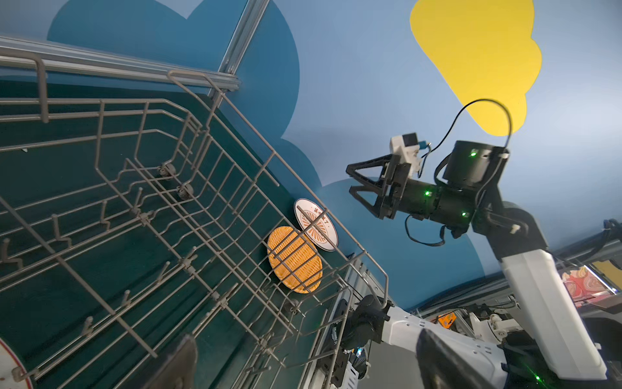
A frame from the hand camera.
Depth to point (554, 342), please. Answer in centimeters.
Depth: 31.4 centimeters.
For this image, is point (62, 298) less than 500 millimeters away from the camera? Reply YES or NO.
YES.
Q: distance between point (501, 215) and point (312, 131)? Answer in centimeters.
approx 52.9 centimeters
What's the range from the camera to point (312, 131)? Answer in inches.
Maybe 27.6 inches.
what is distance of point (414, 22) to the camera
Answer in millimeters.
I'd say 511 millimeters.
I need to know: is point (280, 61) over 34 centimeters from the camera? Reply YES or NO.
YES.
